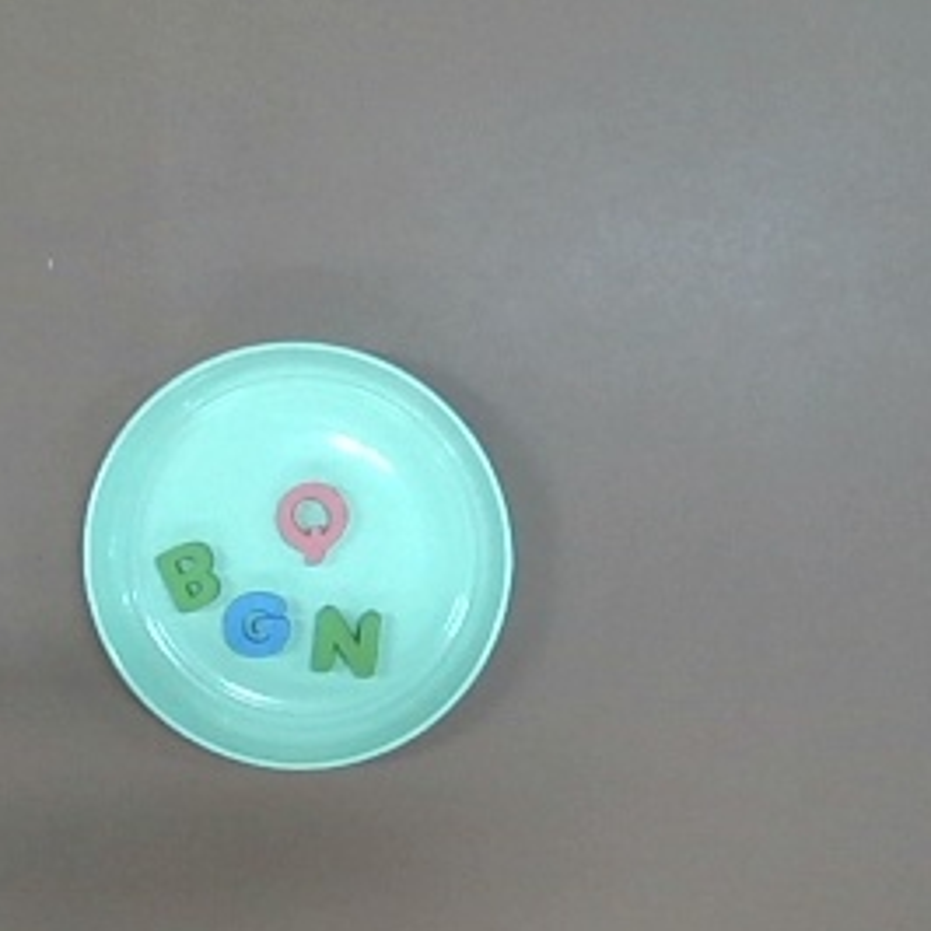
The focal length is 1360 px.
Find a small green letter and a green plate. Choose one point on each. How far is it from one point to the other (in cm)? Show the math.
Small green letter: at (344, 645), depth ≈ 65.0 cm
Green plate: at (299, 526), depth ≈ 64.4 cm
Offset in the image plane ≈ 6.0 cm
Depth offset = 65.0 − 64.4 = 0.6 cm
Total distance = √(offset in the image plane² + depth offset²) = √(6.0² + 0.6²) = 6.0 cm
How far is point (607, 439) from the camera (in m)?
0.640
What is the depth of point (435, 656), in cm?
64.4
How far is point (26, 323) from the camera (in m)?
0.636
